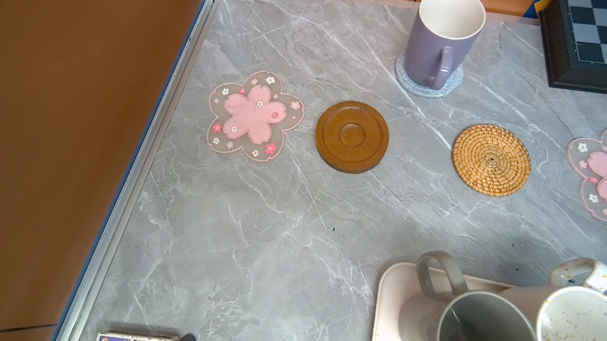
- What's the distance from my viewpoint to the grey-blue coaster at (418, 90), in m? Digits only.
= 0.405
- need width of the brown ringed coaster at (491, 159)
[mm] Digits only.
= 108
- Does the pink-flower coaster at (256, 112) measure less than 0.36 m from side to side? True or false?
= true
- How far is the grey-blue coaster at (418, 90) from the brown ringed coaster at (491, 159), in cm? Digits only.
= 14.7
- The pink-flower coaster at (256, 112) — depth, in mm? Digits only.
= 401
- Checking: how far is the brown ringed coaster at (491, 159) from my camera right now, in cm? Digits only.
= 36.9
